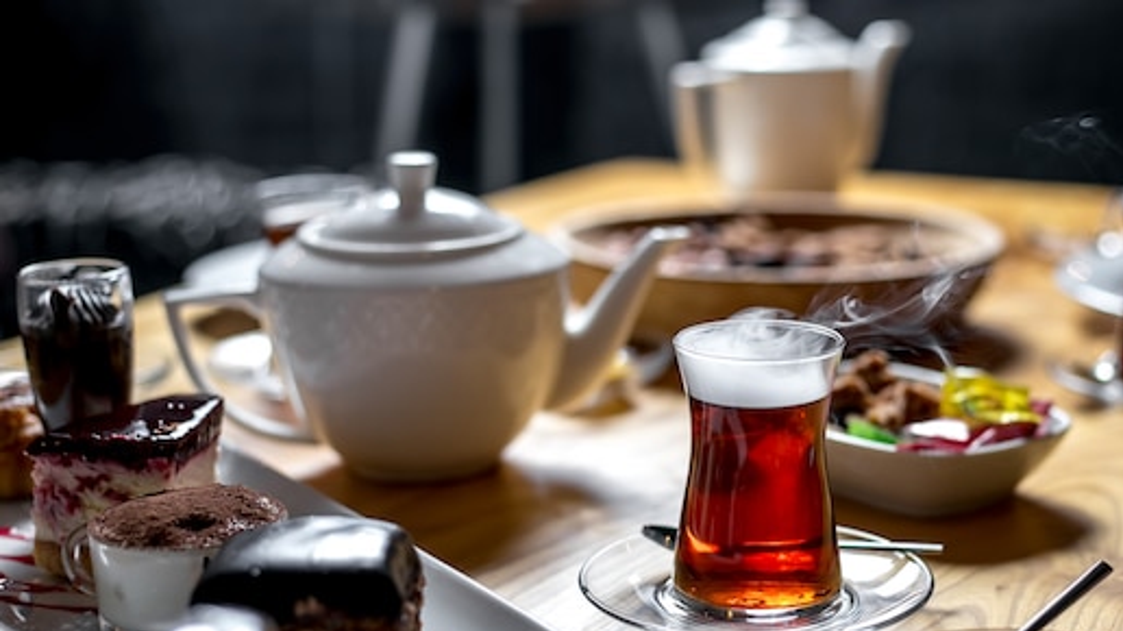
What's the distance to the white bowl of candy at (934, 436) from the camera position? I'd say 0.933 m.
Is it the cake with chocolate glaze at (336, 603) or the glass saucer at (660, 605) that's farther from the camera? The glass saucer is the more distant one.
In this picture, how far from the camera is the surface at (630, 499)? Close to 0.947 m.
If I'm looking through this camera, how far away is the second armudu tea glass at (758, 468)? It's about 0.819 m away.
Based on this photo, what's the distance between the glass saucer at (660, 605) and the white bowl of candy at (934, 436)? approx 0.158 m
